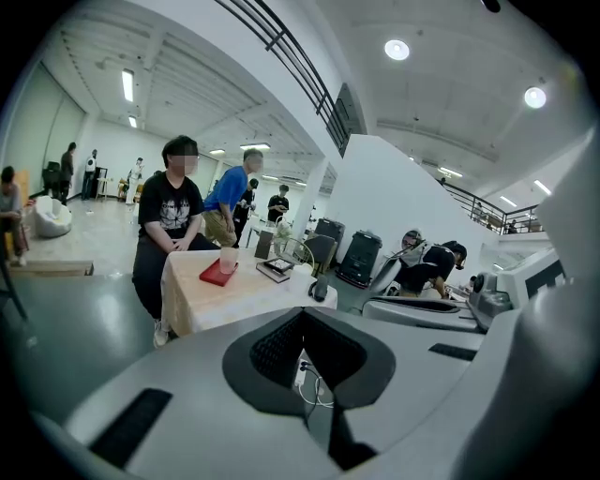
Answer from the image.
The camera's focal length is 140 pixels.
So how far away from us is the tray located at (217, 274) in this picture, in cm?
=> about 51.9 centimetres
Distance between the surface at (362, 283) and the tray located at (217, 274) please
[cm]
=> about 261.6 centimetres
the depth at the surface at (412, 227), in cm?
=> about 275.1 centimetres
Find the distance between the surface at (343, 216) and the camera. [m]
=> about 3.305 metres
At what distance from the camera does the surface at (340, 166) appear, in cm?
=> about 355.5 centimetres
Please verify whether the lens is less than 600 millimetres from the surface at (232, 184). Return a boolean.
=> false
